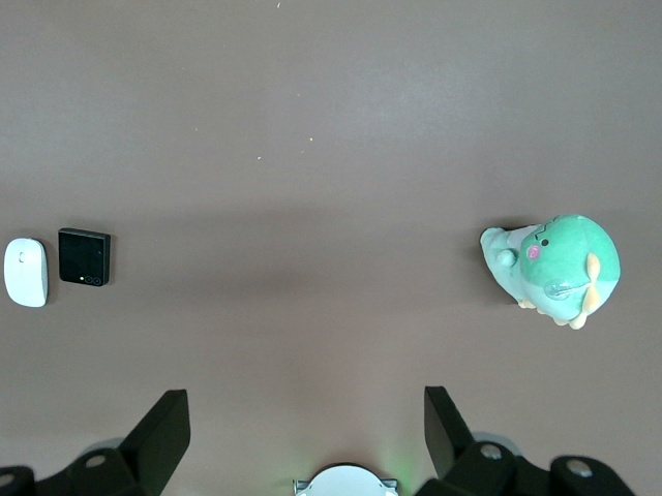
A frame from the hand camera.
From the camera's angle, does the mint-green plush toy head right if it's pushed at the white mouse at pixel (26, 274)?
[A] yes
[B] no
B
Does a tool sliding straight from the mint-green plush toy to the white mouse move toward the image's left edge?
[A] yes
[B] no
A
